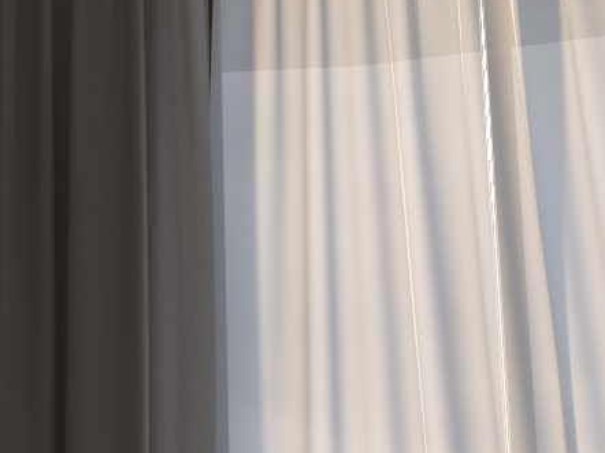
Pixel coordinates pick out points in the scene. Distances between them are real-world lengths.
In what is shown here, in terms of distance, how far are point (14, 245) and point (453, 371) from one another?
44.7 inches

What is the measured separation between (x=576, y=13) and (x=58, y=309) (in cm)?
163

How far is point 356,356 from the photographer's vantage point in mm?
3012

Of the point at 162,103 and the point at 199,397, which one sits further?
the point at 162,103

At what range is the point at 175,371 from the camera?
288cm

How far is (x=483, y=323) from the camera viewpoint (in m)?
3.06

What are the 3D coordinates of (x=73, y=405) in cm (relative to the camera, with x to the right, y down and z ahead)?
(-53, 42, 278)

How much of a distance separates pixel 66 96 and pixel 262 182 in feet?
1.80

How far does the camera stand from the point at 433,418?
3.07 meters

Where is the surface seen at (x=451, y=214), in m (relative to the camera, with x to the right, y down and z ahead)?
(0.38, -0.03, 3.11)

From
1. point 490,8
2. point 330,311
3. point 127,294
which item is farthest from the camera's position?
point 490,8

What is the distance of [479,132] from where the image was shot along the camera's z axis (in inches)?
129

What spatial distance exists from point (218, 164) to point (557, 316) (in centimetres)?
97

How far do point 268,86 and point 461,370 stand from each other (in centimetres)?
90

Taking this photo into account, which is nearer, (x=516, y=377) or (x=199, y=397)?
(x=199, y=397)

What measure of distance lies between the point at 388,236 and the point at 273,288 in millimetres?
324

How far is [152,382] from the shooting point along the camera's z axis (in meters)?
2.94

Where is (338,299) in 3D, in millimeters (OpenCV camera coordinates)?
(92, 185, 3052)

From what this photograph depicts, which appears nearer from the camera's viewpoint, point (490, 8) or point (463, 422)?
point (463, 422)

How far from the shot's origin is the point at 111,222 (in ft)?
9.73

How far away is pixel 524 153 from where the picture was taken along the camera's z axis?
10.4ft

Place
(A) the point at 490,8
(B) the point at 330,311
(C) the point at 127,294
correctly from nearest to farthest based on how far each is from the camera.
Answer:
(C) the point at 127,294 < (B) the point at 330,311 < (A) the point at 490,8

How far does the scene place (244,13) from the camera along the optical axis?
3225 mm
